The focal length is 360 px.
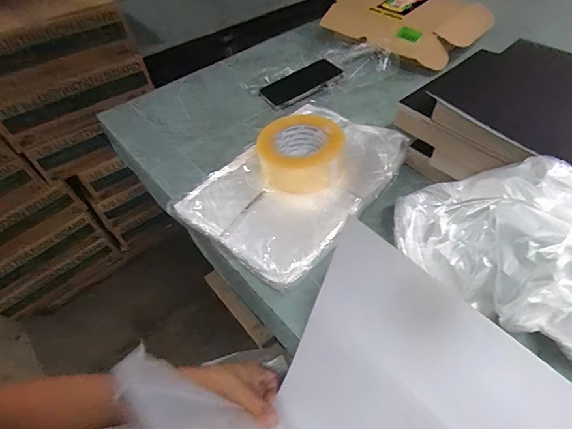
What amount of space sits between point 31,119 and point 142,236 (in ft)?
1.968

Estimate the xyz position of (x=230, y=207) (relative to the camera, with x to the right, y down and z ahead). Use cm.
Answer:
(-8.2, -1.1, 56.1)

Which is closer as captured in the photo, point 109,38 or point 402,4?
point 402,4

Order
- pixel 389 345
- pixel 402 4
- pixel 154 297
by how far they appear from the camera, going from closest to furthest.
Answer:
pixel 389 345, pixel 402 4, pixel 154 297

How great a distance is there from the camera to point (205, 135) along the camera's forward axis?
0.741 meters

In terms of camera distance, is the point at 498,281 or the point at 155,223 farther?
the point at 155,223

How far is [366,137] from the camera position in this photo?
2.020 feet

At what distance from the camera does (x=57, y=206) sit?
1.354 metres

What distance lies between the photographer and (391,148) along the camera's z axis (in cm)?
58.6

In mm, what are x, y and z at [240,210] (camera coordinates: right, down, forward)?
(-65, -5, 548)

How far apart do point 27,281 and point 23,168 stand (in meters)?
0.476

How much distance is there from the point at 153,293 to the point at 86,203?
541 mm

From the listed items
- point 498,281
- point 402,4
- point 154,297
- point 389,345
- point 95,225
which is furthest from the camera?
point 154,297

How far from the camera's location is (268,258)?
487mm

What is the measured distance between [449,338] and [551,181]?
0.215 meters

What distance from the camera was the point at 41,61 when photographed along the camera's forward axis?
3.540 feet

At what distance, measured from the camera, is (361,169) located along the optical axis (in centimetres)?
56.6

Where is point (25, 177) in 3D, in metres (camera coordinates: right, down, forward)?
(-0.811, -0.116, 1.236)

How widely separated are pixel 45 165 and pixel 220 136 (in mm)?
849

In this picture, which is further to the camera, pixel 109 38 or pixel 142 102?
pixel 109 38

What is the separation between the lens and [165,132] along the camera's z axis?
0.775m

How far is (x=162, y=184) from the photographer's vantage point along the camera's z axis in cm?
67.5

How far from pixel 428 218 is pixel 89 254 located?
1.454 metres
